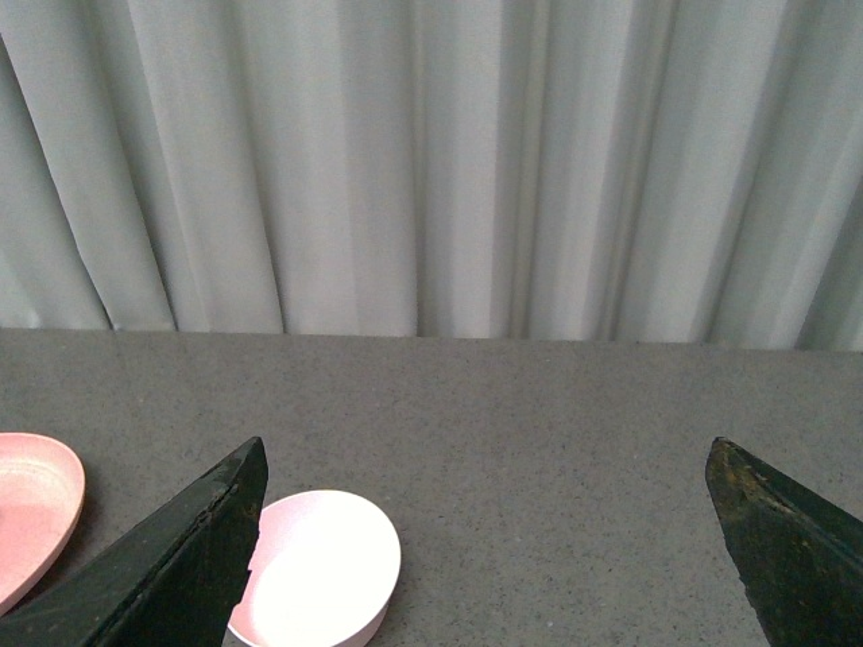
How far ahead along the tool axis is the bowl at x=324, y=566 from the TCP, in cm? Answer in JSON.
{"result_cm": 18.4}
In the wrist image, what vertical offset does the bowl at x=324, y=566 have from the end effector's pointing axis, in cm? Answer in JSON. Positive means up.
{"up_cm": -28.7}
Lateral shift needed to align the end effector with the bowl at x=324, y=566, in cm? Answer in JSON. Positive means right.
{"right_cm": -9.0}
